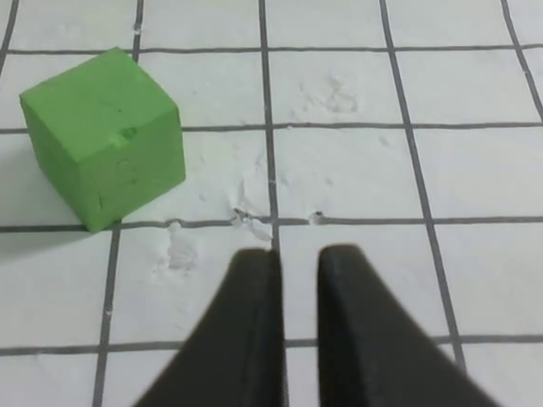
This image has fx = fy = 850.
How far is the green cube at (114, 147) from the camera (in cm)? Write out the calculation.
Actual size ≈ 4.8 cm
Opposite edges: (68, 70), (148, 203)
Apparent size = √((148 - 68)² + (203 - 70)²) = 155 px
Distance from the camera = focal length · actual size / apparent size = 850 · 4.8 / 155 = 26.3 cm
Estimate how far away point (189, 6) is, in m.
0.342
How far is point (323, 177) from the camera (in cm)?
27.8
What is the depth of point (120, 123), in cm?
24.5
